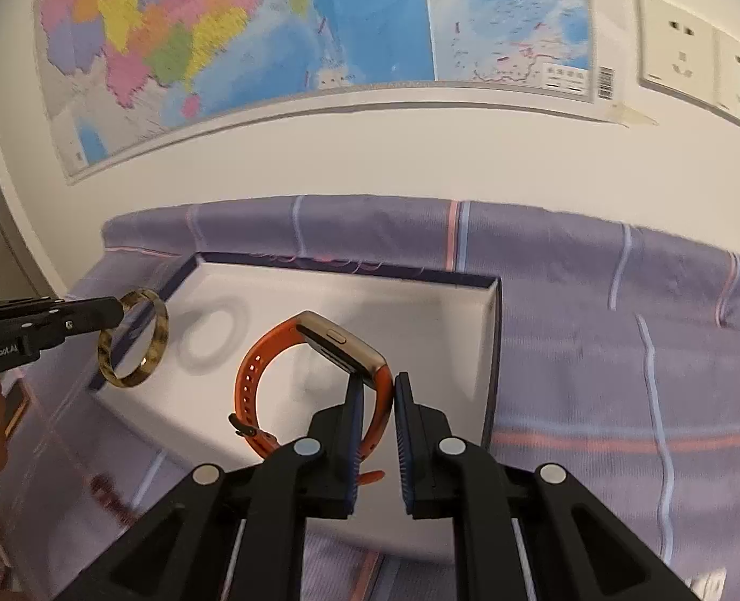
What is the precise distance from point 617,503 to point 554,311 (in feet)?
0.512

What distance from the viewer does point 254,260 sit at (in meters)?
0.299

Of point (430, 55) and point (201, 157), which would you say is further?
point (201, 157)

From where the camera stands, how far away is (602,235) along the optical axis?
24.4 cm

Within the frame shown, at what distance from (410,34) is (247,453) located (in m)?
0.335

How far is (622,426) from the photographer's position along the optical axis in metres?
0.153

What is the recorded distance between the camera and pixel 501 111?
0.227m

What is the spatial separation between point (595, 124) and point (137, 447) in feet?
1.501

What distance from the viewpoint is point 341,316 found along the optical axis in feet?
0.852

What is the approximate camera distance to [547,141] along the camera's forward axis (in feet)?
0.751

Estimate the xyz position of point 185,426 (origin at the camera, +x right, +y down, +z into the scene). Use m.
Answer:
(-0.137, 0.093, 0.203)

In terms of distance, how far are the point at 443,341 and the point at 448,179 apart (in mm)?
155

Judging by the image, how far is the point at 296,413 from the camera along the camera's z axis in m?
0.204

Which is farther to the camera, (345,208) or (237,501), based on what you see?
(345,208)

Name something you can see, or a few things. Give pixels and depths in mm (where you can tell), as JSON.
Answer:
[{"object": "purple checked cloth", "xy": [615, 340], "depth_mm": 198}, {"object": "orange fitness band", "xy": [315, 378]}]

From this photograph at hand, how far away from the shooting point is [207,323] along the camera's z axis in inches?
10.98

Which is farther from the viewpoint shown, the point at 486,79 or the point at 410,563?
the point at 486,79

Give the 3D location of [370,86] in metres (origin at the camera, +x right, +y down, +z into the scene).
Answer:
(-0.001, -0.188, 0.246)
